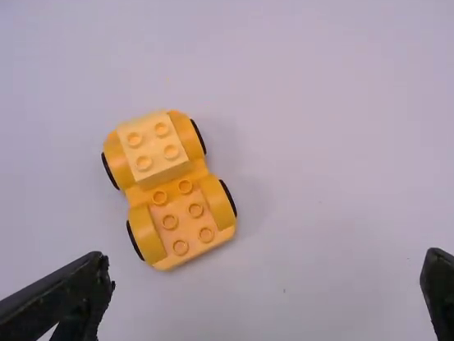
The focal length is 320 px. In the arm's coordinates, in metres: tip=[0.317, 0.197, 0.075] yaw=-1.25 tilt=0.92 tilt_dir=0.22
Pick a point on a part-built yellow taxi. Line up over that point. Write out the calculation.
Part-built yellow taxi: at (171, 198)
Where the gripper would land: (244, 290)
Offset right in the picture ~ -0.046 m
Offset up in the picture ~ 0.050 m
Picture right, in the arm's axes = (cos(yaw), sin(yaw)) = (cos(-1.25), sin(-1.25)) = (0.315, -0.949)
Picture up, in the arm's axes = (-sin(yaw), cos(yaw)) = (0.949, 0.315)
Move = offset right * picture right + offset up * picture up = -0.046 * (0.315, -0.949) + 0.050 * (0.949, 0.315) = (0.033, 0.059) m
Goal = tip + move = (0.317, 0.197) + (0.033, 0.059) = (0.350, 0.256) m
Length of the move = sqrt(0.033**2 + 0.059**2) = 0.068 m
Lined up before moving (within 0.02 m)? 0.068 >= 0.02, so no
